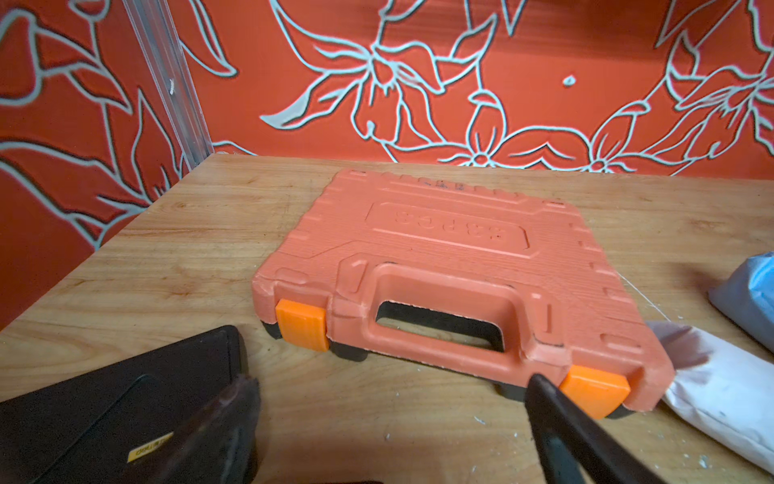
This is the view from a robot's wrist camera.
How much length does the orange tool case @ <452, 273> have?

Looks like 0.258 m.

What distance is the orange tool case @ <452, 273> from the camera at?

Close to 0.197 m.

